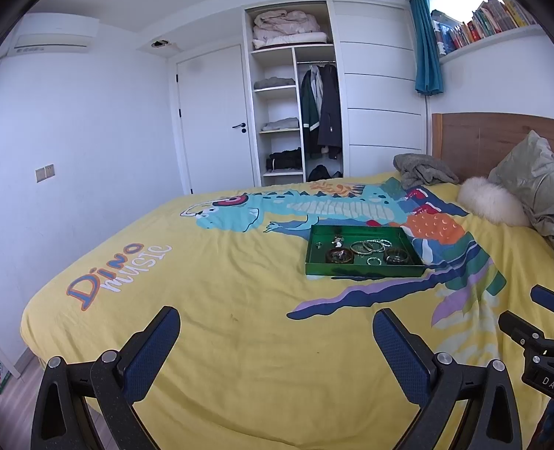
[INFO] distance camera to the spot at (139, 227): 984mm
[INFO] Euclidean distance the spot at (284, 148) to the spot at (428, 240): 1932mm
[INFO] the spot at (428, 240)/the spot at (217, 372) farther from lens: The spot at (428, 240)
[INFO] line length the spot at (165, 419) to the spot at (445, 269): 671mm
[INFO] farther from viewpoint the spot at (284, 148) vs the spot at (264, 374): The spot at (284, 148)
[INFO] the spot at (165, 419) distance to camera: 210mm
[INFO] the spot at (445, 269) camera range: 458mm
